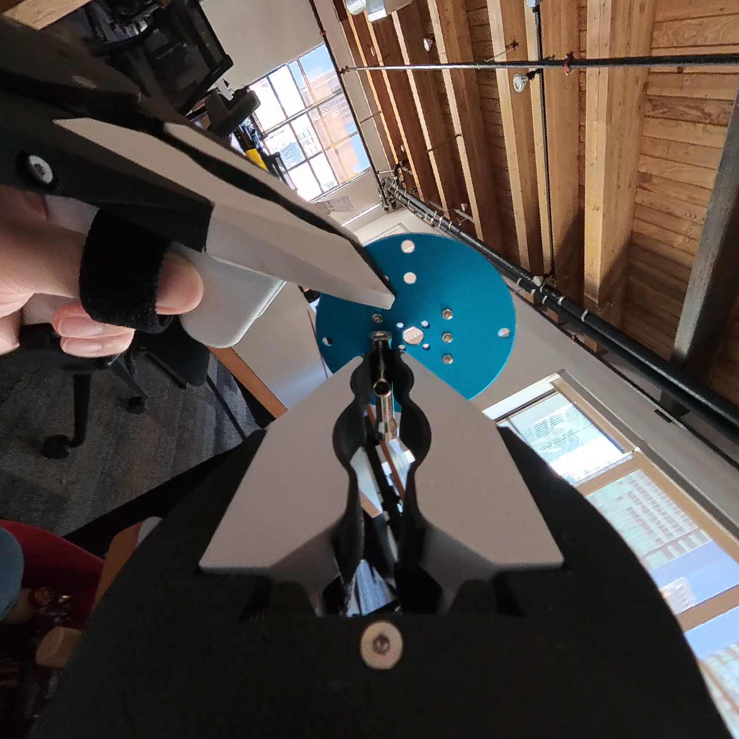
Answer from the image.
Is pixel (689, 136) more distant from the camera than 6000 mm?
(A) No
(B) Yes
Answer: A
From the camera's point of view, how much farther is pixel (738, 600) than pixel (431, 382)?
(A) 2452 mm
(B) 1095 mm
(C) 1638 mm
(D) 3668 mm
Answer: A
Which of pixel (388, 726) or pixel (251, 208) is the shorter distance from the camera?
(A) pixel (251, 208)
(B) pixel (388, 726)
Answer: B
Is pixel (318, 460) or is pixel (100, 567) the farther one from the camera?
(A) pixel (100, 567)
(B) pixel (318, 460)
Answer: A
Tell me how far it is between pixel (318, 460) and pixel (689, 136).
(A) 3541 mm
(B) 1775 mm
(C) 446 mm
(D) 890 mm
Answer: A
